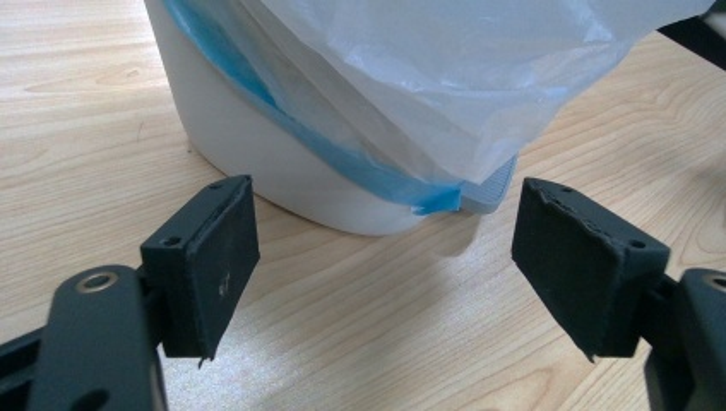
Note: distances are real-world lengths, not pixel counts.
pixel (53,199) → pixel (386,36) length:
8.1 inches
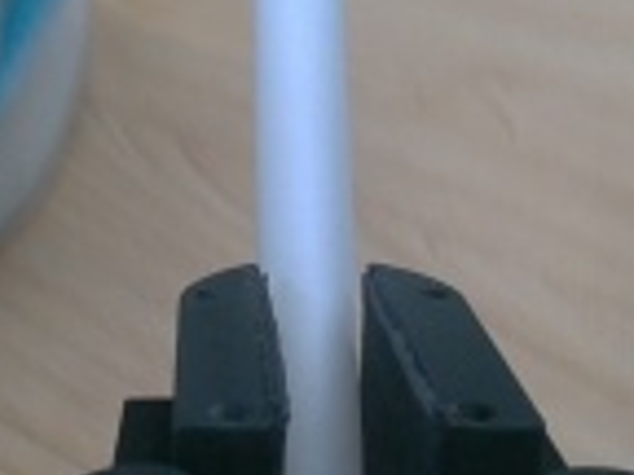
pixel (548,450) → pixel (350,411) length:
0.9 inches
